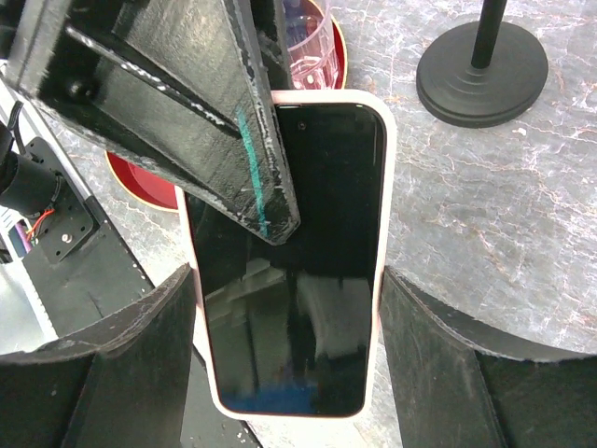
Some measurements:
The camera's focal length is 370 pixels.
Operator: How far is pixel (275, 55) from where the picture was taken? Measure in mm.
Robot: about 128 millimetres
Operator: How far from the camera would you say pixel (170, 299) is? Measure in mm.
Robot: about 108 millimetres
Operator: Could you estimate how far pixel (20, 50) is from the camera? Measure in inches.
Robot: about 3.6 inches
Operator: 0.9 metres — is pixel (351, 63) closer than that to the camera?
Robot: yes
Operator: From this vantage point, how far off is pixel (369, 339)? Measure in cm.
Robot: about 14.8 centimetres
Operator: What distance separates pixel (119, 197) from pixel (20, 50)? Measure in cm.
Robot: about 37.0 centimetres
